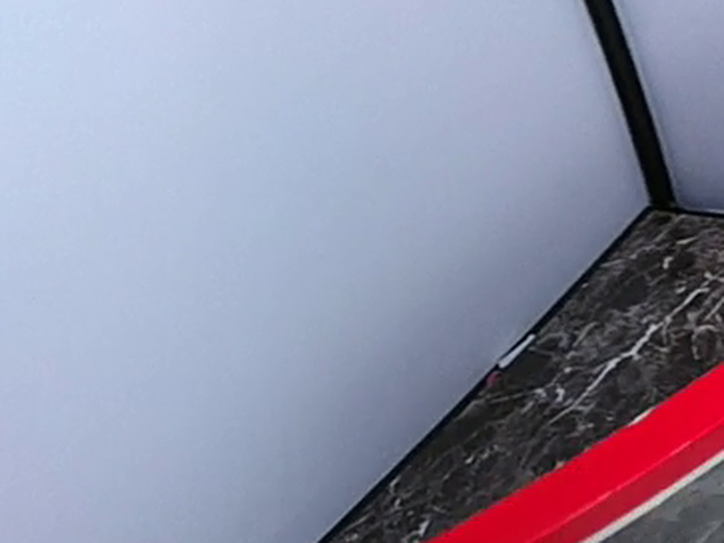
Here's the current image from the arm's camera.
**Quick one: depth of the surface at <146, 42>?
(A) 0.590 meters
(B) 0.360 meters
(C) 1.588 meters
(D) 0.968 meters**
(A)

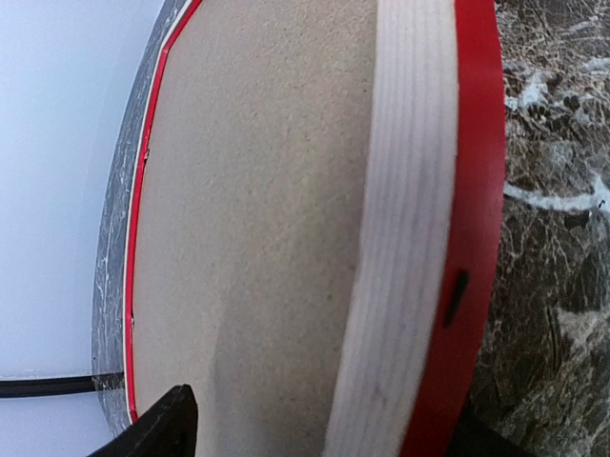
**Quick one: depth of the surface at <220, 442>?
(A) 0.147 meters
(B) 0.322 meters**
(A)

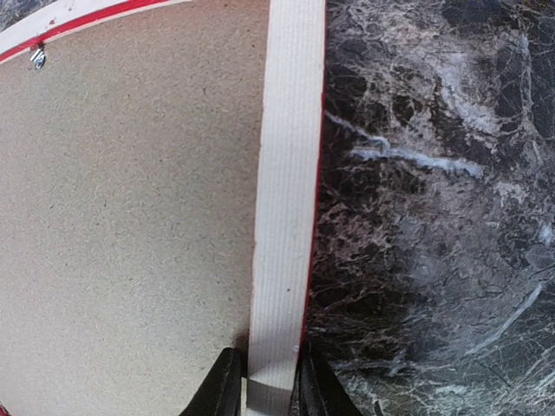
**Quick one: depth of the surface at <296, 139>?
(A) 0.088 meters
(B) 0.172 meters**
(A)

